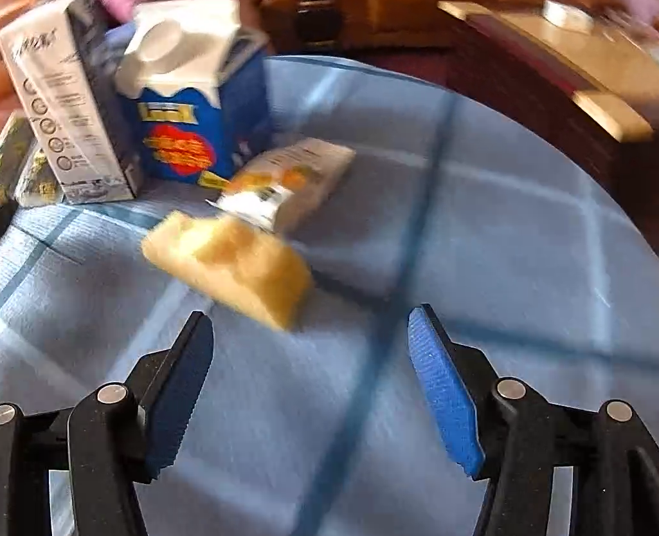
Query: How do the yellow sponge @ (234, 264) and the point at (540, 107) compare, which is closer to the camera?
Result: The yellow sponge @ (234, 264).
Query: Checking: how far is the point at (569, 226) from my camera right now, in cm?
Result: 20.3cm.
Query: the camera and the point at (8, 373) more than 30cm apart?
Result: No.
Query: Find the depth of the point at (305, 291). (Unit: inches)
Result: 7.1in.
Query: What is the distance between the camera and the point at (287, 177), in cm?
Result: 20.8cm.
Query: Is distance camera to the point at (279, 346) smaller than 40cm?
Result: Yes.
